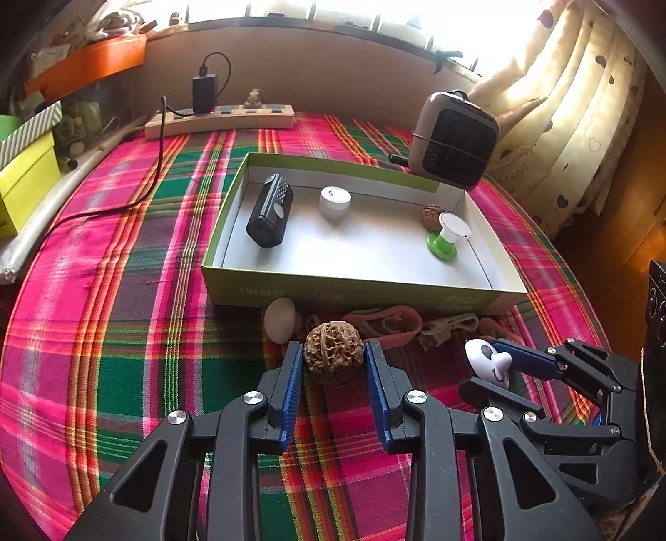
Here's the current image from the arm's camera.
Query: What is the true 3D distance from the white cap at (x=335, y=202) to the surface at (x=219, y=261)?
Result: About 10.6 centimetres.
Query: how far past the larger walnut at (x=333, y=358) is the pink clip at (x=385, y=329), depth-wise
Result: About 4.2 centimetres.
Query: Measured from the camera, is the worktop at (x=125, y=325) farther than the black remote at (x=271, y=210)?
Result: No.
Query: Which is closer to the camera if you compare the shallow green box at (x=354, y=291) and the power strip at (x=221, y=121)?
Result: The shallow green box.
